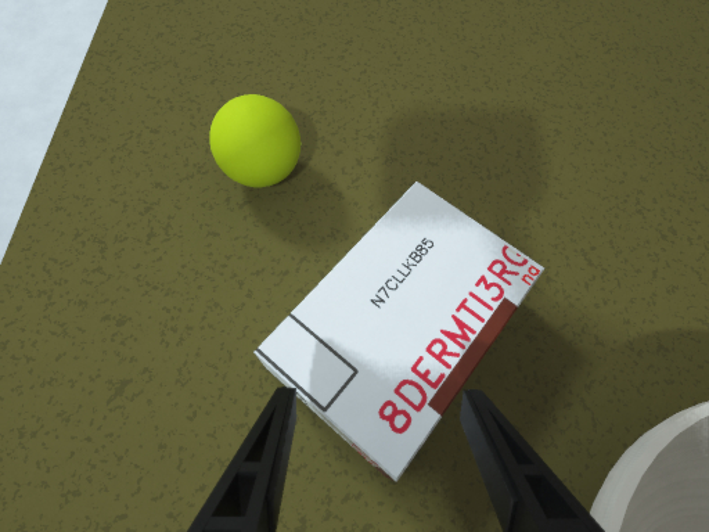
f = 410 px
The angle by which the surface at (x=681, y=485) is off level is 37°.
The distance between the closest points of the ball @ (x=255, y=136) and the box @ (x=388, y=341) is 54 millimeters.
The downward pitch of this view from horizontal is 65°.
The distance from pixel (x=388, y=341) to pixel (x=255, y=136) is 104 millimeters.
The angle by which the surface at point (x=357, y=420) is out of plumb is 90°.
